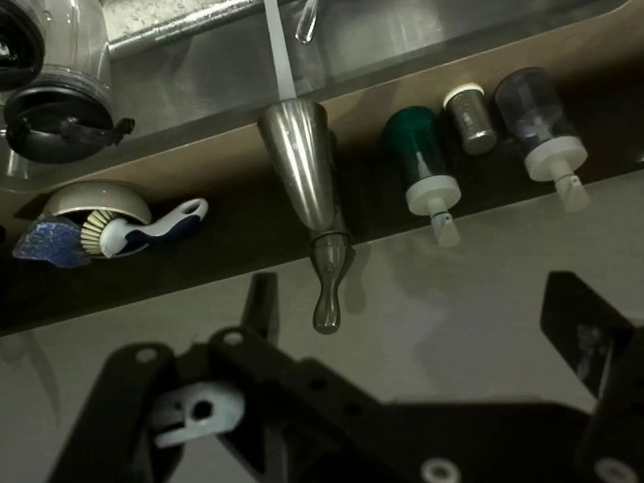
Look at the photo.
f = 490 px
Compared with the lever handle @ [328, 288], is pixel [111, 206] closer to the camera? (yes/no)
no
